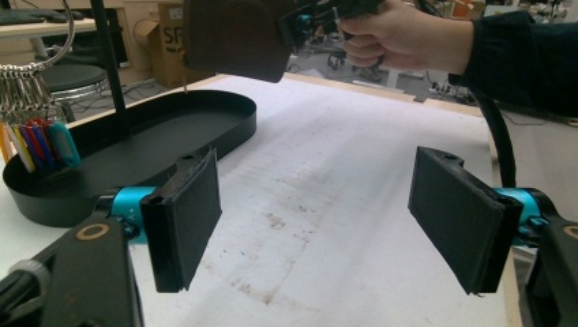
Prompt: What distance is there between the point at 225,184 and the pouch at pixel 235,36 (meters)? Number only.
Response: 0.143

Prompt: Could you work out the distance between the point at 326,27 and the point at 299,108 (meters)? Number only.
Response: 0.226

Prompt: Now find how far the point at 160,138 is from the point at 48,49. Report lengths in meters. Number only.
Response: 1.697

Prompt: Estimate the camera's range to the pouch at pixel 235,36. Report lengths in meters. Number only.
Response: 0.257

